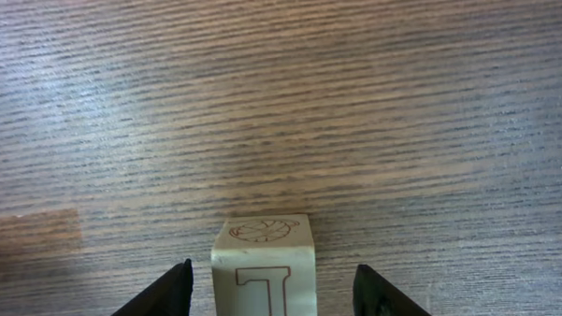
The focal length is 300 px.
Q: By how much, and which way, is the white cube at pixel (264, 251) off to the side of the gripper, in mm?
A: Left by 2 millimeters.
